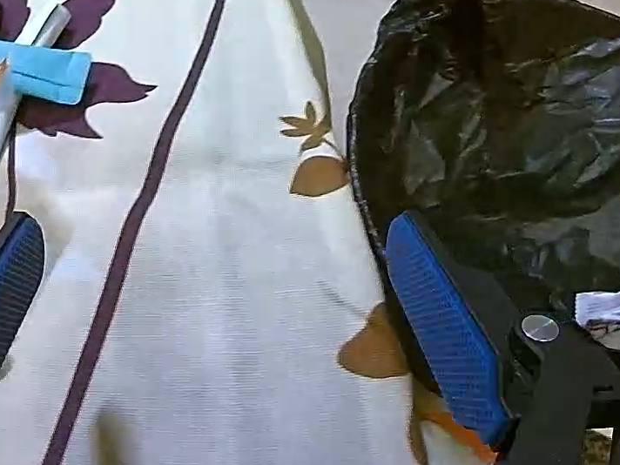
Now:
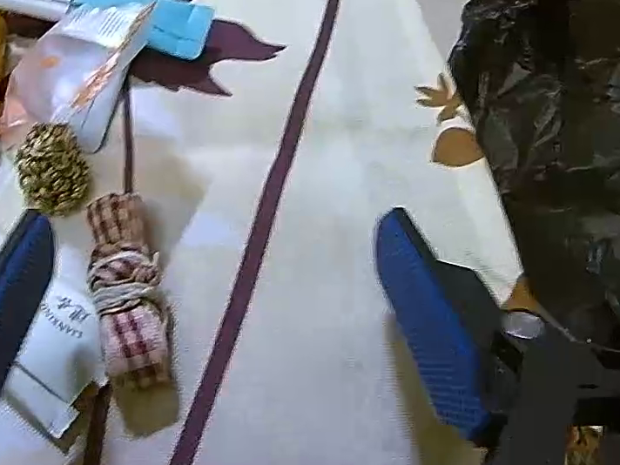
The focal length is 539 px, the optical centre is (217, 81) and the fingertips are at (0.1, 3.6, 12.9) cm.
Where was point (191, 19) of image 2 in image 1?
[70, 66]
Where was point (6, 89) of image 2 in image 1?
out of view
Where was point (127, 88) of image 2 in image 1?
[12, 135]
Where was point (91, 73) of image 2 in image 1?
out of view
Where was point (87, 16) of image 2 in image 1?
out of view
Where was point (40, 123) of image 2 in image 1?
out of view
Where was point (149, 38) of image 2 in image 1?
[28, 89]
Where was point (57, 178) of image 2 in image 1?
out of view
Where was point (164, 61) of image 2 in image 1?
[48, 107]
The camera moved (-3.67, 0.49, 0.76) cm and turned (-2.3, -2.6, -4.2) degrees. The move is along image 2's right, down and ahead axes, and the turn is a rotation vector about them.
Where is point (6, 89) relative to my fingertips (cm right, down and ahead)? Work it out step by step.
Match in image 1: out of view, so can't triangulate
Depth by eye ≈ 18.5 cm
Right of the camera ≈ -7.6 cm
Down from the camera ≈ 0.3 cm
From the fingertips = (right, down, depth) - fingertips = (-7.6, 0.3, 18.5) - (0.1, 3.6, 12.9) = (-7.7, -3.3, 5.6) cm
Is that point where the fingertips would close? no
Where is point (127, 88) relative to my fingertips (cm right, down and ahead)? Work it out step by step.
Match in image 1: (12, 135)
Lens distortion: too large to triangulate
Depth by eye ≈ 18.5 cm
Right of the camera = (x - centre x) * depth / focal length = (127 - 217) * 18.5 / 539 = -3.1 cm
Down from the camera = (y - centre y) * depth / focal length = (88 - 81) * 18.5 / 539 = 0.2 cm
From the fingertips = (right, down, depth) - fingertips = (-3.1, 0.2, 18.5) - (0.1, 3.6, 12.9) = (-3.2, -3.4, 5.6) cm
Is that point where the fingertips would close? no
